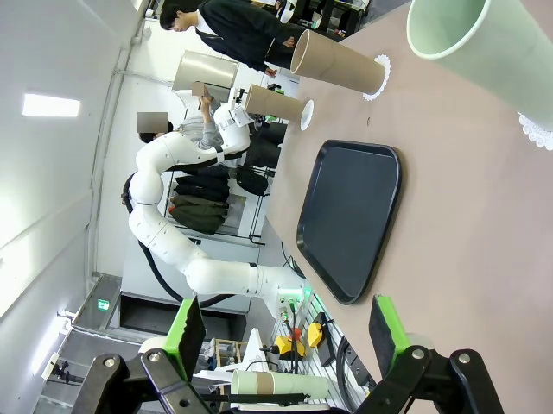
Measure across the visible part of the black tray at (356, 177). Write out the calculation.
Actual size ≈ 26.4 cm
Edges: (327, 285), (366, 144)
Apparent size = sqrt((366 - 327)^2 + (285 - 144)^2) = 146 px
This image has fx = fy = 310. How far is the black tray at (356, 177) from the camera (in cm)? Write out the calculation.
Depth = focal length * actual size / apparent size = 310 * 26.4 / 146 = 56.1 cm
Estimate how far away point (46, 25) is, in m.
1.660
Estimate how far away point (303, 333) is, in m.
0.947
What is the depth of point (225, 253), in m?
4.544
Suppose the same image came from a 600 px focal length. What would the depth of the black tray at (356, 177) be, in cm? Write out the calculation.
Depth = focal length * actual size / apparent size = 600 * 26.4 / 146 = 108.5 cm
